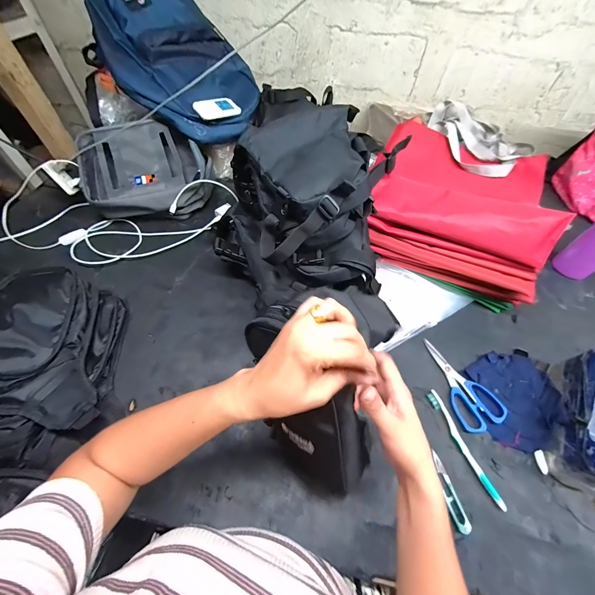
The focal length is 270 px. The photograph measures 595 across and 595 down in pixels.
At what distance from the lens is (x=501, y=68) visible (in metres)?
0.844

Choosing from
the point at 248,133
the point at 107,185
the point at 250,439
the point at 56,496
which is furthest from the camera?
the point at 107,185

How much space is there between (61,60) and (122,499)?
1566 mm

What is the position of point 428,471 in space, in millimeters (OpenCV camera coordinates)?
(127, 169, 264)

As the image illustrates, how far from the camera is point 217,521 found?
38.5 cm

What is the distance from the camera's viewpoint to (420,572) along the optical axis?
0.263 m

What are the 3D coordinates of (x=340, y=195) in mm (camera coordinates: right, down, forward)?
(63, -150, 398)

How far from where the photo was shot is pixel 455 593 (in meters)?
0.252

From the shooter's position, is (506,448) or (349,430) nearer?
(349,430)

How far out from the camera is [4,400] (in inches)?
15.18

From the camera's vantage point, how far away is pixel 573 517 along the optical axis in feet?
1.331

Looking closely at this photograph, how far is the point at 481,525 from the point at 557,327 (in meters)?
0.454

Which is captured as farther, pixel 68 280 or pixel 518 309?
pixel 518 309

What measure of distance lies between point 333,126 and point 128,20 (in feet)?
1.958

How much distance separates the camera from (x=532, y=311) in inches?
23.88

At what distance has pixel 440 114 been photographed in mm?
732

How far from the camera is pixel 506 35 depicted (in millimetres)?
788

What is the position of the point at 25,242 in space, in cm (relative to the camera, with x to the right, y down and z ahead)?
(-66.6, -13.4, 66.5)

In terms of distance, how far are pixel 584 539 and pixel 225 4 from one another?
60.50 inches

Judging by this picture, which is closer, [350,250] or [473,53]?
[350,250]

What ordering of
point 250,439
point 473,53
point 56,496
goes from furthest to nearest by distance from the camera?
point 473,53, point 250,439, point 56,496

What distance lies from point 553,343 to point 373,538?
1.751ft

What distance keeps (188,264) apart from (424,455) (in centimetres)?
59.1
